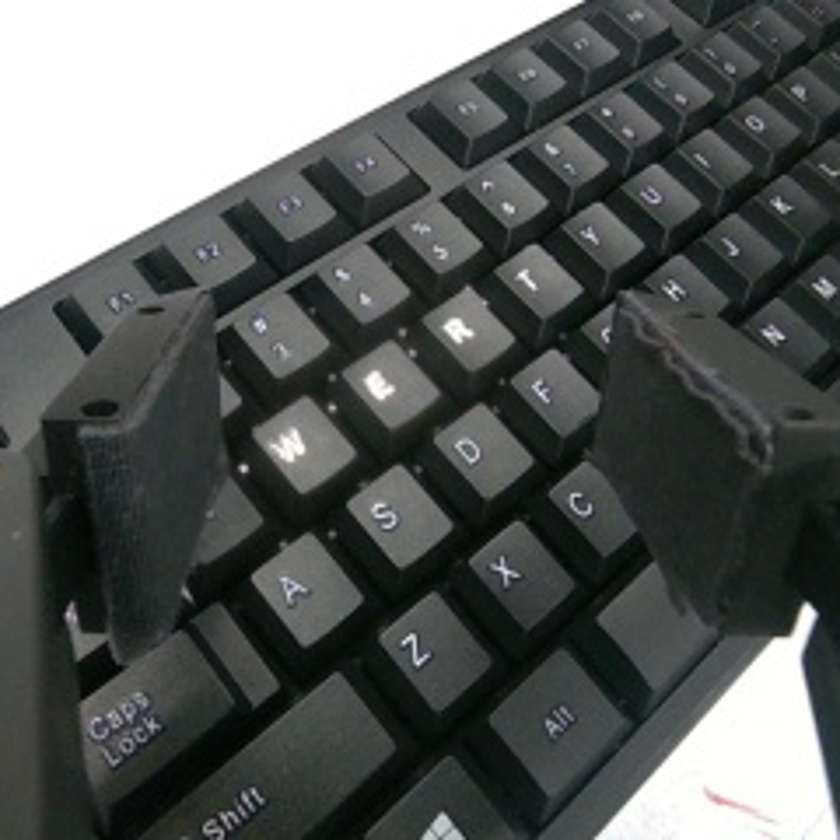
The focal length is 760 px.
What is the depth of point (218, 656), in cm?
11.1
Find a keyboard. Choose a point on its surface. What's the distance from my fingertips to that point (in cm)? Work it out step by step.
Where the fingertips would meet: at (394, 387), depth ≈ 10.8 cm
Keyboard: at (810, 166), depth ≈ 16.7 cm
Ahead = object depth − fingertip depth = 16.7 − 10.8 = 5.9 cm
Right of the fingertips ≈ 9.5 cm
Down from the fingertips ≈ -5.2 cm
Distance = √(ahead² + right² + down²) = √(5.9² + 9.5² + (-5.2)²) = 12.3 cm
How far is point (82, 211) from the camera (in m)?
0.17
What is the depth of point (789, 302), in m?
0.15
